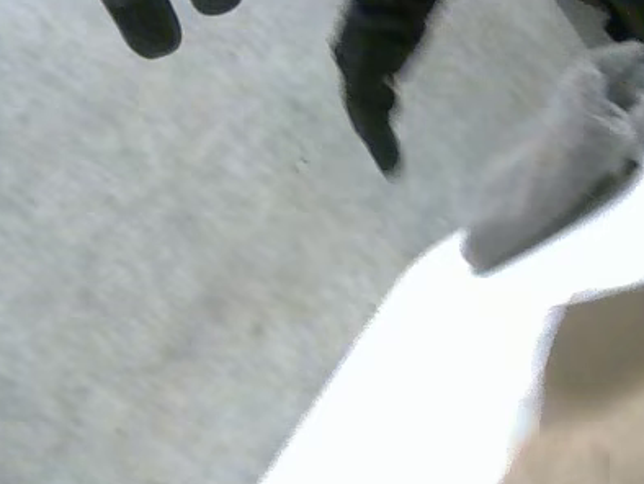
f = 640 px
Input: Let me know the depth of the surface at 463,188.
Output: ~103.0 cm.
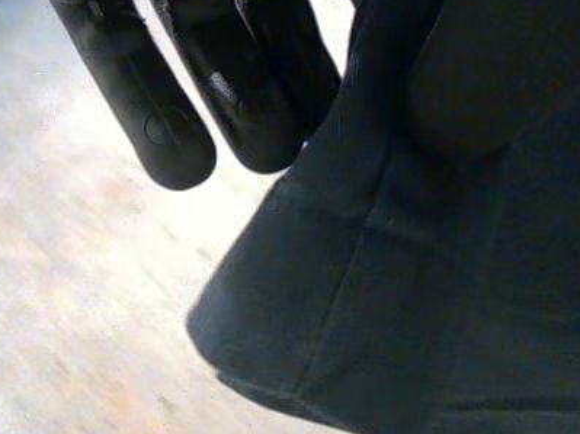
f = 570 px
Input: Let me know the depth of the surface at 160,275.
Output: ~96.8 cm.
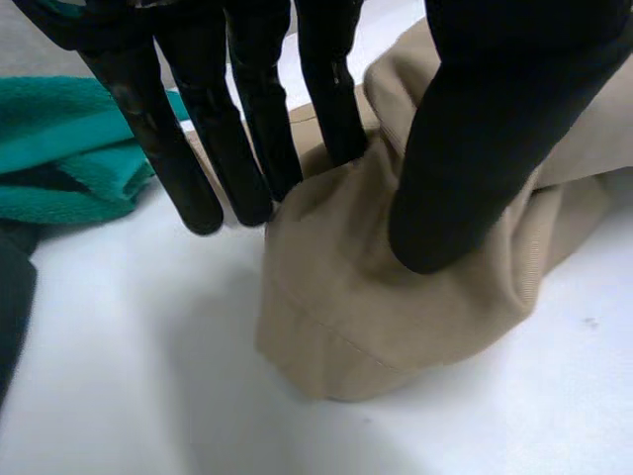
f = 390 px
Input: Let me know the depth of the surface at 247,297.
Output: ~18.3 cm.
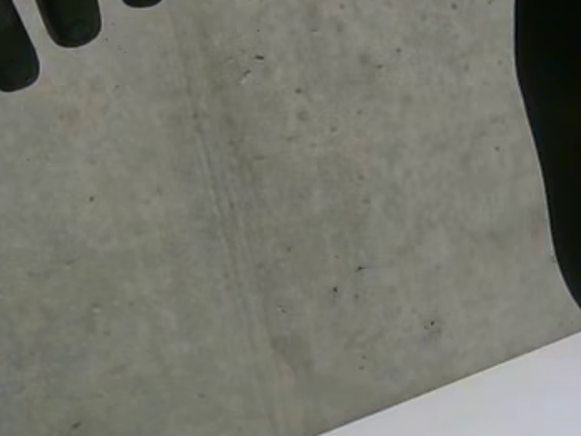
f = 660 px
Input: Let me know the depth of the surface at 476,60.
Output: ~82.6 cm.
